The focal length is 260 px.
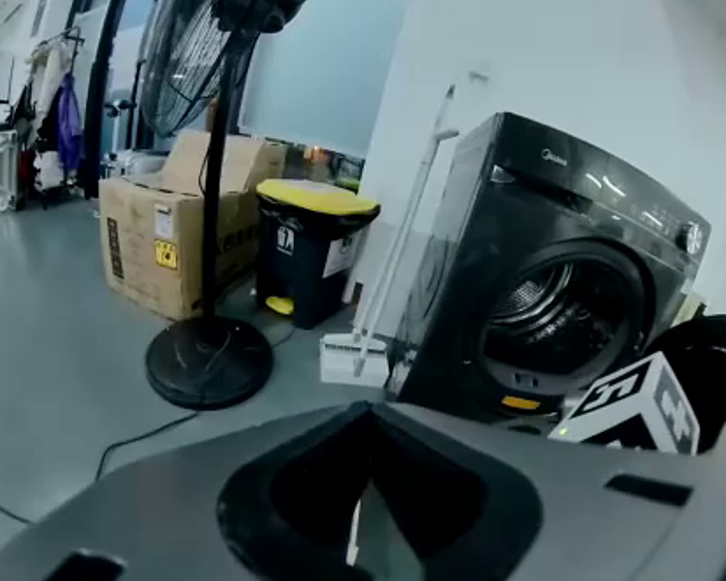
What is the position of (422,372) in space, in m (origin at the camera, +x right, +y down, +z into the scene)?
(0.135, 0.189, 0.584)

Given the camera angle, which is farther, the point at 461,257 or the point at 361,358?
the point at 361,358

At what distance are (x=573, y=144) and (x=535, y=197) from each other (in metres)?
0.117

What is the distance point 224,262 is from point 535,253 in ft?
3.596

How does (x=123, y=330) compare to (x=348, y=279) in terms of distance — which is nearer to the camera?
(x=123, y=330)

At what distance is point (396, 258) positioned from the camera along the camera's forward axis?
0.734 metres

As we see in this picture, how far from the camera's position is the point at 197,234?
81.3 centimetres

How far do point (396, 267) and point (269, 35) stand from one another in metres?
1.670

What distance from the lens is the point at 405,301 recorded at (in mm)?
1126

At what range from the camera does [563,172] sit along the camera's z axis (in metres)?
0.355

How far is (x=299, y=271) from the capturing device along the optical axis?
1002mm

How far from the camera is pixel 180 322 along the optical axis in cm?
86.6

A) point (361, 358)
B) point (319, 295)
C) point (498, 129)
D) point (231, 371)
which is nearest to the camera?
point (498, 129)

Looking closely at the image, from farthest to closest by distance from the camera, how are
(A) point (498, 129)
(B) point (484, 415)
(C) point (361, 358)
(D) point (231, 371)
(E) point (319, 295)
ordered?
(E) point (319, 295) > (C) point (361, 358) > (D) point (231, 371) > (B) point (484, 415) > (A) point (498, 129)

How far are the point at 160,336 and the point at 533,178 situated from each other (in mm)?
1109

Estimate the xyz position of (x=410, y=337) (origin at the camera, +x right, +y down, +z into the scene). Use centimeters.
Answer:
(13.5, 13.7, 74.9)

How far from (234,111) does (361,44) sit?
2.791 ft

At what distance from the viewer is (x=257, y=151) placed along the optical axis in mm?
1007

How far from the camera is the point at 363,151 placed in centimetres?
138.0

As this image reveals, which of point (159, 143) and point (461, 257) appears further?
point (159, 143)

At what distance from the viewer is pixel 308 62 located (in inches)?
47.12

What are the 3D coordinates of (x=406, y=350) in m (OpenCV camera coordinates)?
(0.124, 0.171, 0.740)

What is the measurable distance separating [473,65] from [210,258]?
49.08 inches
